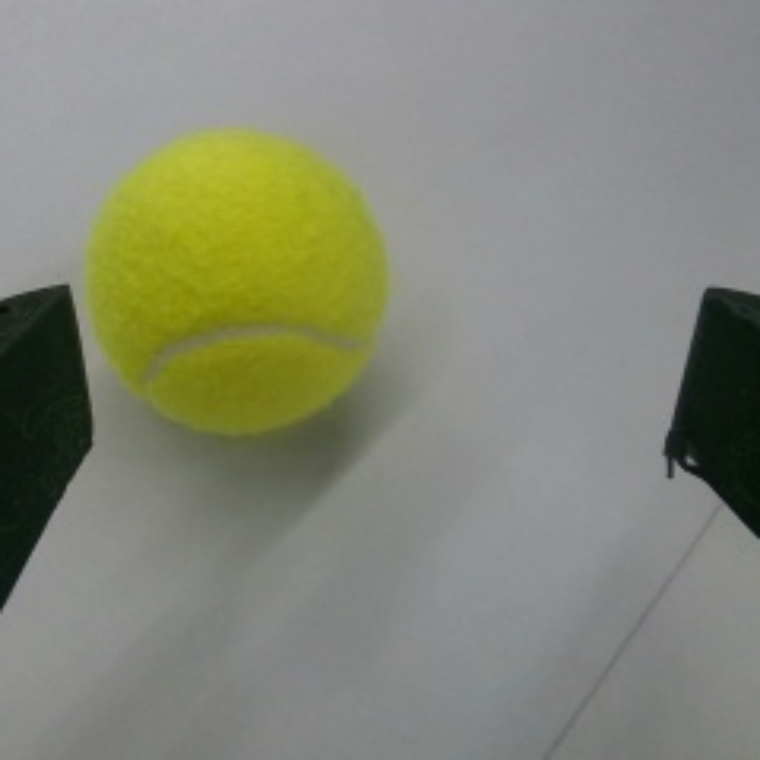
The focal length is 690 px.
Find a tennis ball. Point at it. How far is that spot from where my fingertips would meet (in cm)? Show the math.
Where the fingertips would meet: pixel (368, 350), depth ≈ 10.8 cm
Tennis ball: pixel (232, 245), depth ≈ 12.3 cm
Ahead = object depth − fingertip depth = 12.3 − 10.8 = 1.5 cm
Right of the fingertips ≈ -2.4 cm
Down from the fingertips ≈ -1.9 cm
Total distance = √(ahead² + right² + down²) = √(1.5² + (-2.4)² + (-1.9)²) = 3.4 cm
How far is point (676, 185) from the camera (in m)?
0.23
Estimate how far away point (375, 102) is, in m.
0.24
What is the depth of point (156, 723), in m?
0.14
